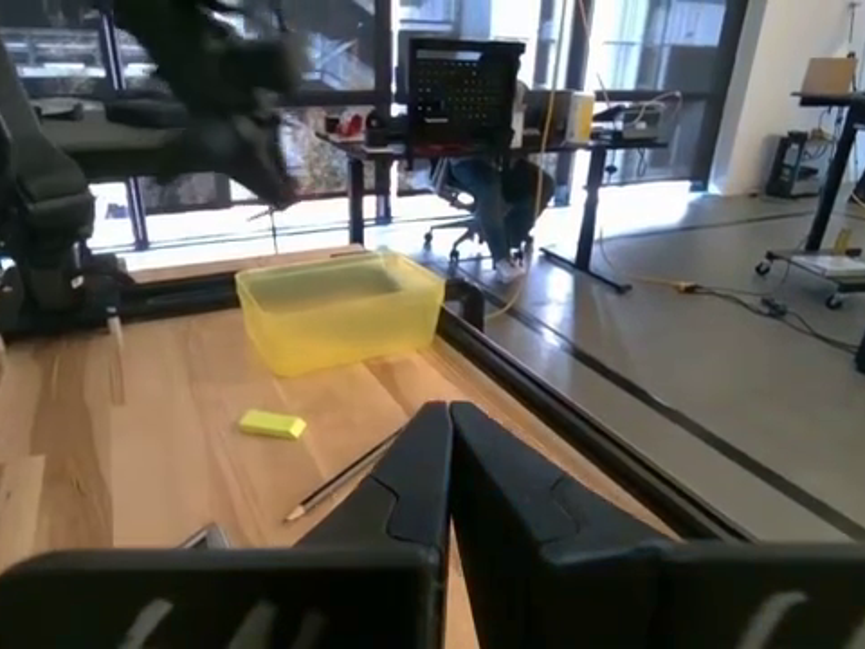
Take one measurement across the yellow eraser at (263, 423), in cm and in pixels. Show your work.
True size ≈ 5.1 cm
Endpoints: (241, 420), (303, 429)
Size in the image = √((303 - 241)² + (429 - 420)²) = 63 px
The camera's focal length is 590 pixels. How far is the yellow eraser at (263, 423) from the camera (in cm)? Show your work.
Distance from the camera = focal length · true size / size in the image = 590 · 5.1 / 63 = 47.8 cm
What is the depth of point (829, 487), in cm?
170.3
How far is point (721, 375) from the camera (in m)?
2.306
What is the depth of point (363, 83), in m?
3.624
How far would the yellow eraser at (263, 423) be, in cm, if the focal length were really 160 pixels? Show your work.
Distance from the camera = focal length · true size / size in the image = 160 · 5.1 / 63 = 13.0 cm
